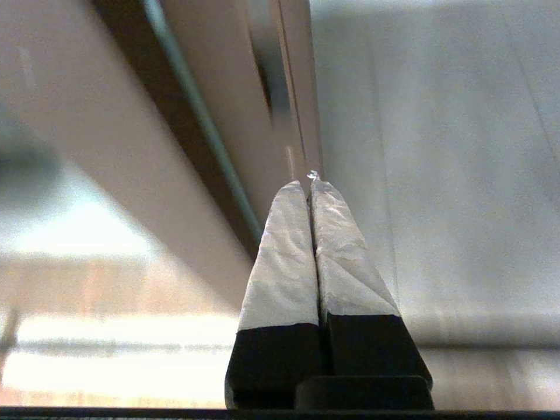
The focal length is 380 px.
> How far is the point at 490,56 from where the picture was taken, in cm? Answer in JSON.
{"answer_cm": 158.5}
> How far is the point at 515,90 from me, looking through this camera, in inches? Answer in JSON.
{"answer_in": 58.8}
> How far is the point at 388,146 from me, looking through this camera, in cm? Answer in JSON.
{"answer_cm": 146.4}
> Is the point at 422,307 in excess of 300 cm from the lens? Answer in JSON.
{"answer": false}
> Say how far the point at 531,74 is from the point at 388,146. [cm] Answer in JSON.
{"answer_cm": 65.4}
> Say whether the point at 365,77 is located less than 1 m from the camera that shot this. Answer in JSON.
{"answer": false}
